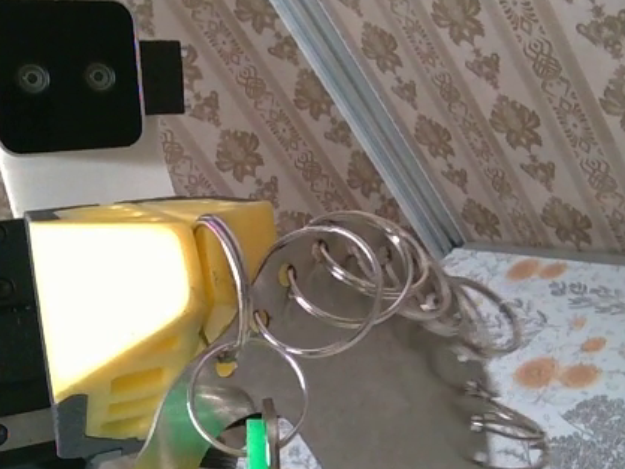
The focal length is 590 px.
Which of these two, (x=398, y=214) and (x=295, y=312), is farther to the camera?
(x=398, y=214)

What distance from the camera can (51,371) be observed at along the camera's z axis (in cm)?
9.9

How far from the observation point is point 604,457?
449 millimetres

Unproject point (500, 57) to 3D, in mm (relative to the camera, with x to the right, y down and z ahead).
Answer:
(188, -178, 626)

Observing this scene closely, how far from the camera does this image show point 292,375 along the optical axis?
0.404 ft

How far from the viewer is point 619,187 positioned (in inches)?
24.40

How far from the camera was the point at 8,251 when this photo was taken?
0.150 metres

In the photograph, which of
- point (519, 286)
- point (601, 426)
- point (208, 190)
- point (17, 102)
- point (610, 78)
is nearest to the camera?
point (17, 102)

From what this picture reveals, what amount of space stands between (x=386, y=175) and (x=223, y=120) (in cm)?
25.4

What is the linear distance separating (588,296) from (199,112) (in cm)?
49.8

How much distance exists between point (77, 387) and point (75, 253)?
2.4 cm

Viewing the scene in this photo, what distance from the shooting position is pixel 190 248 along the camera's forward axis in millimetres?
92

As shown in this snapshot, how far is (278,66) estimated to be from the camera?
0.799 meters

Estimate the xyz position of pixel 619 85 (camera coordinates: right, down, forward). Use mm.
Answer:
(266, -128, 546)

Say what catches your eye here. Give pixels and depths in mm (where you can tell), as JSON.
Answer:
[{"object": "key", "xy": [257, 453], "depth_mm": 76}, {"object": "small silver split ring", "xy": [247, 372]}, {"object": "keyring", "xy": [290, 429]}]

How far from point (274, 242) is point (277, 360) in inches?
0.95

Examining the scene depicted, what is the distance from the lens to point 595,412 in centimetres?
49.0

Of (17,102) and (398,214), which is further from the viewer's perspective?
(398,214)
